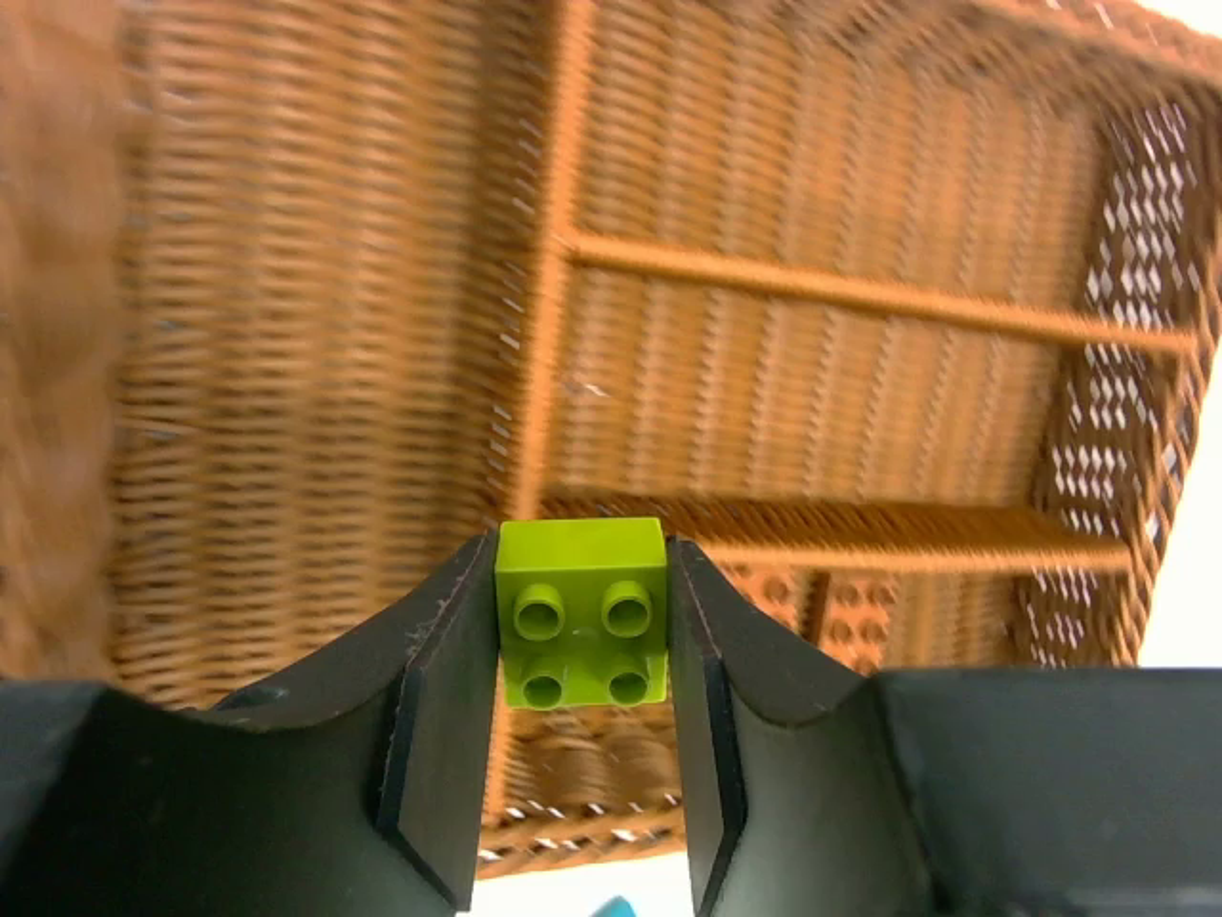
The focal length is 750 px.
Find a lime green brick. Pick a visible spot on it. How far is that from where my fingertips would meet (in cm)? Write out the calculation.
Where the fingertips would meet: at (584, 552), depth ≈ 14.9 cm
Lime green brick: at (579, 581), depth ≈ 13.0 cm
Forward = object depth − fingertip depth = 13.0 − 14.9 = -1.9 cm
Right of the fingertips ≈ 0.0 cm
Down from the fingertips ≈ 0.3 cm
Straight-line distance = √(forward² + right² + down²) = √((-1.9)² + 0.0² + 0.3²) = 1.9 cm
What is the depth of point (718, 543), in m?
0.240
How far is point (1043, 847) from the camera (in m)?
0.030
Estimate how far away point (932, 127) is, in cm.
28.6
